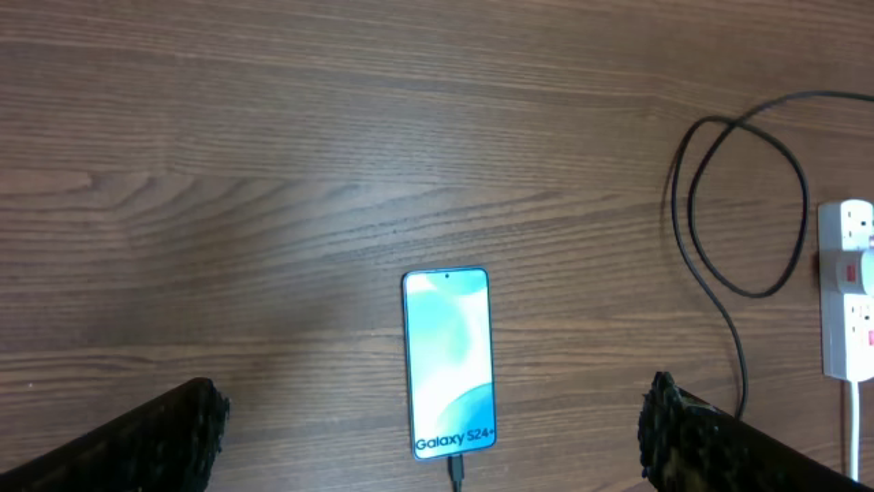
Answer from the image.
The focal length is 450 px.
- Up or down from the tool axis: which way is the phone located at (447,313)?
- down
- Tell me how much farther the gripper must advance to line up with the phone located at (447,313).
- about 9.5 inches
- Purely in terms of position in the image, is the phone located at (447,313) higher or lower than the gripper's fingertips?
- higher
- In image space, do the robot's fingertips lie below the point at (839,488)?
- no
